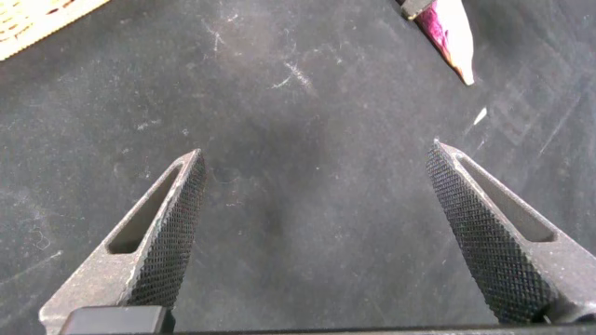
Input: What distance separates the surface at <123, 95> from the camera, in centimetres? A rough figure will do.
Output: Roughly 20 centimetres.
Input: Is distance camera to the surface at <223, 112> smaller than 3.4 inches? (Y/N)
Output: N
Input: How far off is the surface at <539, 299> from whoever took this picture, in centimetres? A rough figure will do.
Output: Looks like 7 centimetres.
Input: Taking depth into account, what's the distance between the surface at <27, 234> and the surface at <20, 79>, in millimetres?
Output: Looks like 96 millimetres.
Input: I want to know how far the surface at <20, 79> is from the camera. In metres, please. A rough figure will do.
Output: 0.18 metres, roughly.
